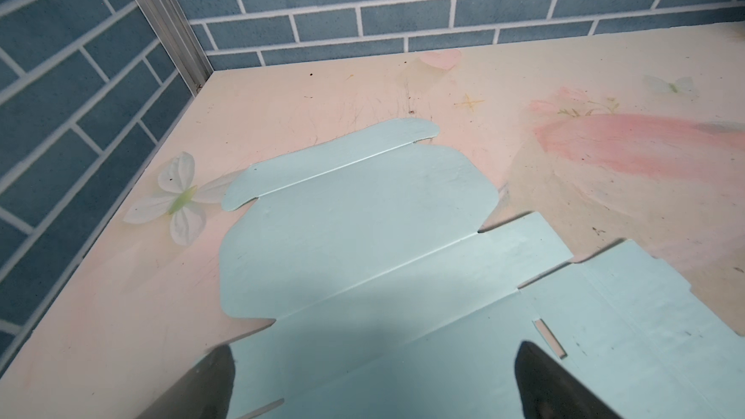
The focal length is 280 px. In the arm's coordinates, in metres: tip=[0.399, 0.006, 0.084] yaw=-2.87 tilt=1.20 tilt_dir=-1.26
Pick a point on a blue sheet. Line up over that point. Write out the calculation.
Blue sheet: at (373, 243)
Where the gripper would land: (383, 399)
Gap right in the picture ≈ -0.005 m
Gap up in the picture ≈ 0.090 m
Picture right, in the arm's axes = (cos(yaw), sin(yaw)) = (cos(-2.87), sin(-2.87)) = (-0.963, -0.268)
Picture up, in the arm's axes = (-sin(yaw), cos(yaw)) = (0.268, -0.963)
Move = gap right × picture right + gap up × picture up = -0.005 × (-0.963, -0.268) + 0.090 × (0.268, -0.963) = (0.029, -0.085) m
New position = tip + move = (0.399, 0.006) + (0.029, -0.085) = (0.428, -0.079) m
Distance to move = √(0.029² + (-0.085)²) = 0.090 m
Lined up already (within 0.02 m)? 0.090 ≥ 0.02, so no
